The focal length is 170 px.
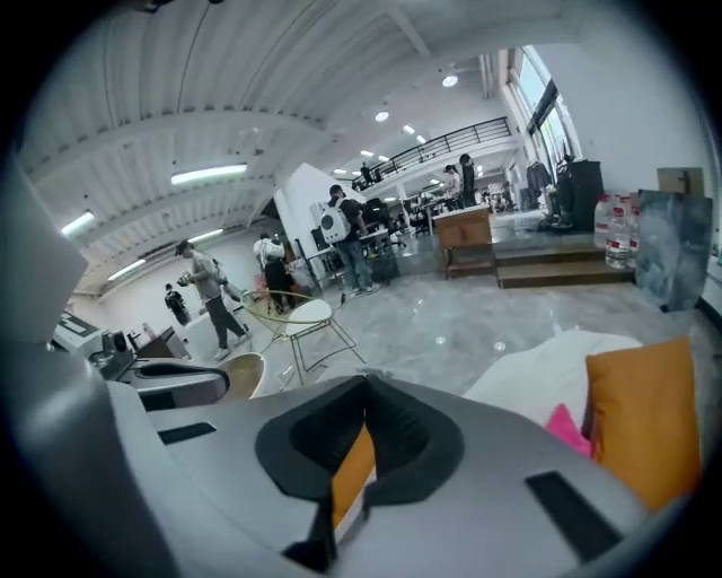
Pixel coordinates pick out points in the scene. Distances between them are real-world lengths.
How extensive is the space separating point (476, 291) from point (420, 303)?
1.901ft

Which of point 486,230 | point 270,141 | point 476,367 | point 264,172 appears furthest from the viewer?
point 264,172

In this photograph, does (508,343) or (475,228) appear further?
(475,228)

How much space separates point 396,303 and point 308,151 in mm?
3162

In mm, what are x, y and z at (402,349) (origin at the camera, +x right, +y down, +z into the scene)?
(251, 436, 1162)

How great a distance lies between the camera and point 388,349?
121.5 cm

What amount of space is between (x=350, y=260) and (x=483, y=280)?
1.806m

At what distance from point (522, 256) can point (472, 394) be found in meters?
1.760

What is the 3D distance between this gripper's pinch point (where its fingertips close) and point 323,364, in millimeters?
1330

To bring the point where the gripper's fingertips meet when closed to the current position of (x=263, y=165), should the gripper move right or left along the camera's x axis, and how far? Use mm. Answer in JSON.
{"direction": "left", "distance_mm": 2072}

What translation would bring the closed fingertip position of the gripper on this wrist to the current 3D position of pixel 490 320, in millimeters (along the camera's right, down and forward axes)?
(919, 182, 984)

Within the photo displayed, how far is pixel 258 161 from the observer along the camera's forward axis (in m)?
2.496

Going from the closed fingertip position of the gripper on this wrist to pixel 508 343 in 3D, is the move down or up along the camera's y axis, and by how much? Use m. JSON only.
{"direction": "down", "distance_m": 0.284}

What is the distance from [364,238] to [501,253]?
1764 millimetres

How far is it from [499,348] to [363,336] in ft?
3.423

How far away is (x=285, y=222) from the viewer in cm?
391.3

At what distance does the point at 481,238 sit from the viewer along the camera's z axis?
5.146 feet

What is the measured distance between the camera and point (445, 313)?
1.390m

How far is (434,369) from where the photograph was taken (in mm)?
893

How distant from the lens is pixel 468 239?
1.650m

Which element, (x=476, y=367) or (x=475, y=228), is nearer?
(x=476, y=367)

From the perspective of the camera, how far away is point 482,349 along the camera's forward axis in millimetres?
887

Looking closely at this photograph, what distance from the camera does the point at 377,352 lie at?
122.0 centimetres

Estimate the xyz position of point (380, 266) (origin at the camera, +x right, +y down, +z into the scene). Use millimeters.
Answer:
(225, -351, 2766)

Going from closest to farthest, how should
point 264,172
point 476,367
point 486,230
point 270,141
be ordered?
1. point 476,367
2. point 486,230
3. point 270,141
4. point 264,172

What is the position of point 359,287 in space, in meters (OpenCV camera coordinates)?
(-0.122, -0.016, 2.673)

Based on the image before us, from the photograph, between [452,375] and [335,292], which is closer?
[452,375]
